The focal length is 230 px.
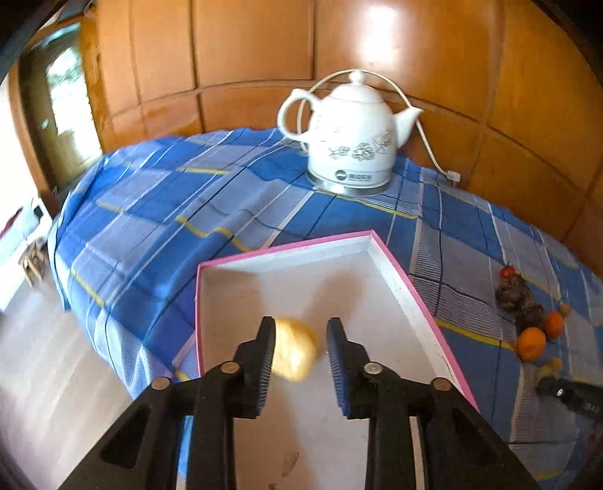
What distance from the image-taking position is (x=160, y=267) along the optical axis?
24.1cm

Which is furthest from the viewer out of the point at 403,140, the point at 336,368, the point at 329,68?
the point at 329,68

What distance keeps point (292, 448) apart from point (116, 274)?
0.944 ft

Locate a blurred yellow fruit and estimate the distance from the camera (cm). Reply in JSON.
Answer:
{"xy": [296, 349], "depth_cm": 15.8}

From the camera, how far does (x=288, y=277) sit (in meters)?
0.23

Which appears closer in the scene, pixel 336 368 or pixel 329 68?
pixel 336 368

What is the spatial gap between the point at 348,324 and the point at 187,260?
0.580ft

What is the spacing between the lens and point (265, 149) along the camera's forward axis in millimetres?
459

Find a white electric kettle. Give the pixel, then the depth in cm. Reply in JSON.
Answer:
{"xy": [351, 132], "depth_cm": 28.1}

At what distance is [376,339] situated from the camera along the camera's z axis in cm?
18.9

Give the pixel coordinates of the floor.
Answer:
(38, 377)

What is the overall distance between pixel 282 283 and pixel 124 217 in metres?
0.33

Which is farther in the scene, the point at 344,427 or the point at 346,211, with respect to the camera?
the point at 346,211

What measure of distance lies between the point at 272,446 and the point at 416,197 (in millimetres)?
399

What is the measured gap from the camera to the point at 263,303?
0.702 feet

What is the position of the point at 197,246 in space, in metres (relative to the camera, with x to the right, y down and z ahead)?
(-0.117, -0.019, 0.247)

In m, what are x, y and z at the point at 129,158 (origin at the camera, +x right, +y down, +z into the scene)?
(-0.509, -0.311, 0.500)

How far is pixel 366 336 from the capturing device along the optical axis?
7.52 inches

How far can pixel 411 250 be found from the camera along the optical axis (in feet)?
0.86

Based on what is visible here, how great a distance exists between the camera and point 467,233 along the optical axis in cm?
29.5
